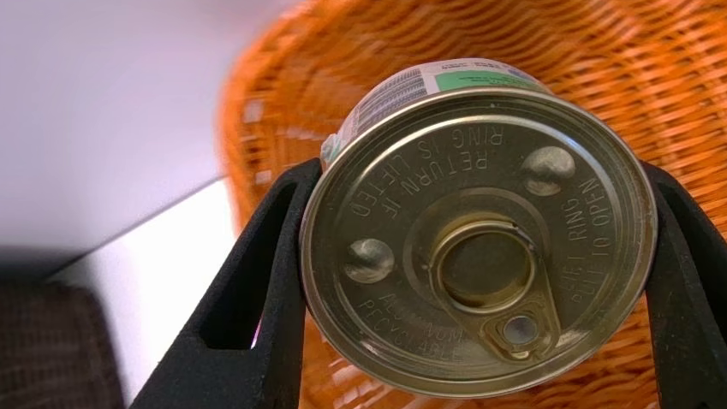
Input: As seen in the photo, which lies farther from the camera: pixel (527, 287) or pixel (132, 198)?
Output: pixel (132, 198)
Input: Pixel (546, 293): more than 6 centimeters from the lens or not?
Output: yes
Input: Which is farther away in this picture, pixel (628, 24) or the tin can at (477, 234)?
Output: pixel (628, 24)
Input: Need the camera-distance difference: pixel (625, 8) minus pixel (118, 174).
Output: about -12.3 centimeters
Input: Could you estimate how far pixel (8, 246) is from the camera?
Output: about 36.9 centimeters
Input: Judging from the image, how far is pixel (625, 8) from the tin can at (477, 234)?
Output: about 14.7 centimeters
